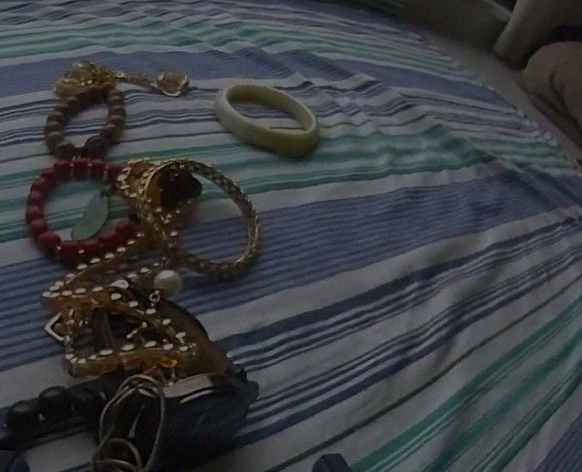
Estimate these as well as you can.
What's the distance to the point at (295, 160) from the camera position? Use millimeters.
324

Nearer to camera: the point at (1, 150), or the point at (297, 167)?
point at (1, 150)

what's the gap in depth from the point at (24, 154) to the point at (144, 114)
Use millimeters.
64

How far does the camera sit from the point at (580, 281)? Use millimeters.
388

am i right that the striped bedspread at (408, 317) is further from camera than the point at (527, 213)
no

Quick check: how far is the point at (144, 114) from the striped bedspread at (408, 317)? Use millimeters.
204

